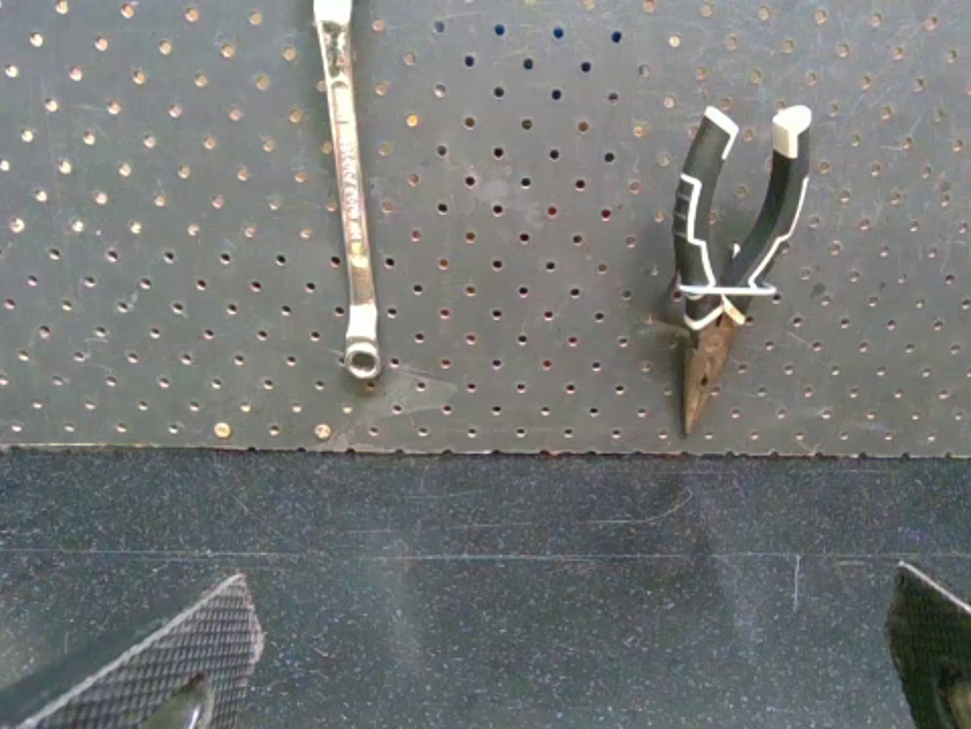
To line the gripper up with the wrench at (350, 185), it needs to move 0.108 metres left.
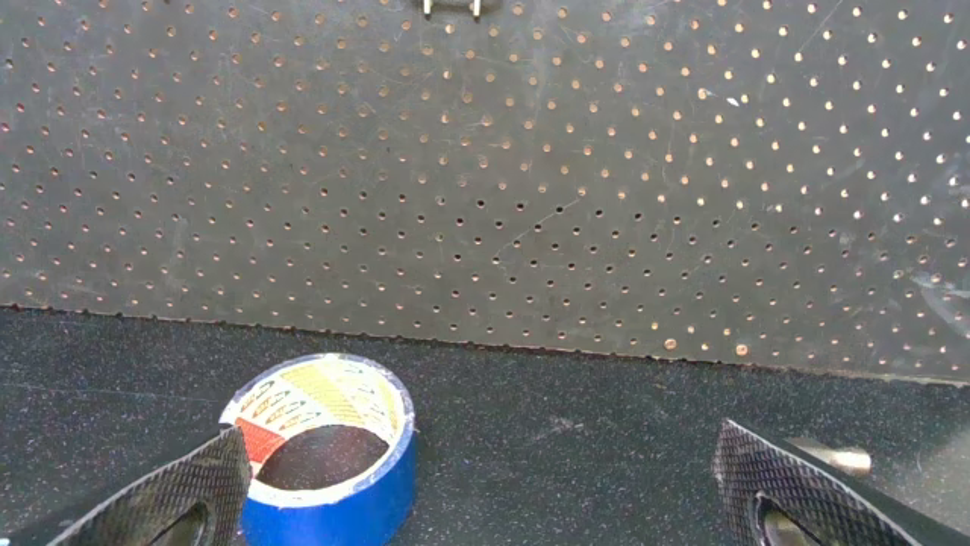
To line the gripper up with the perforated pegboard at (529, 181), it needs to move 0.026 metres right.
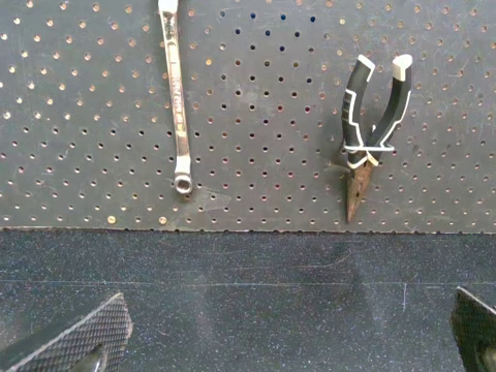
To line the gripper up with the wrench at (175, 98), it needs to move 0.110 metres left.
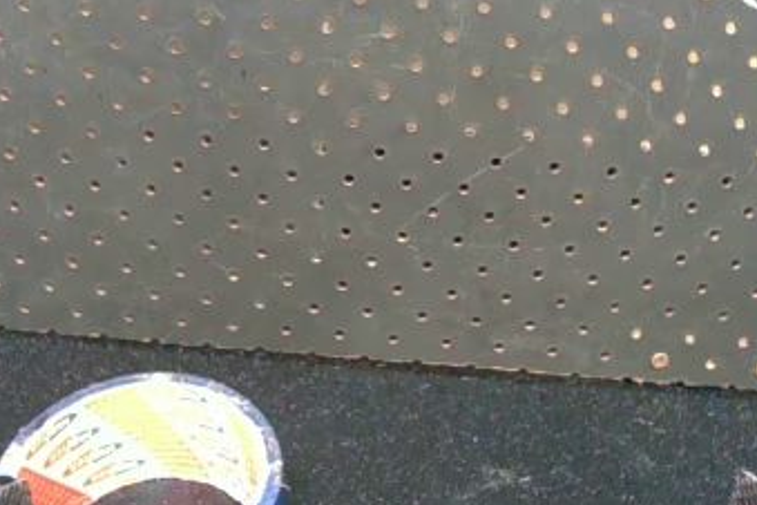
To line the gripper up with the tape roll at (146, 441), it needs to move 0.092 metres left.
